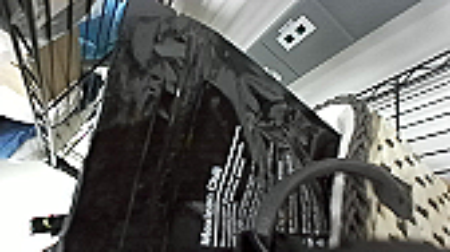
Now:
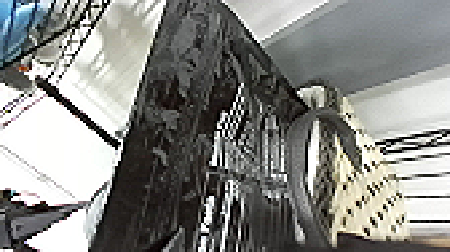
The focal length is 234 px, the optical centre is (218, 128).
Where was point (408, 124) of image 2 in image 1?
out of view
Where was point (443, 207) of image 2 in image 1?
out of view
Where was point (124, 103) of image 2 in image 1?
hidden
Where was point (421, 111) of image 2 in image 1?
out of view
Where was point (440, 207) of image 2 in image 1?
out of view
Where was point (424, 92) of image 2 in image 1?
out of view
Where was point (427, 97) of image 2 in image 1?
out of view
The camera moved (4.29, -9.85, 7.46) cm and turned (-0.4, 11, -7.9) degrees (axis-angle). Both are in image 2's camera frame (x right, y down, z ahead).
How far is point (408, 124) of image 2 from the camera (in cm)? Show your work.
Match in image 1: out of view, so can't triangulate
Depth by eye ≈ 39.6 cm
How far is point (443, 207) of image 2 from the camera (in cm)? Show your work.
Match in image 1: out of view, so can't triangulate
Depth by eye ≈ 41.2 cm
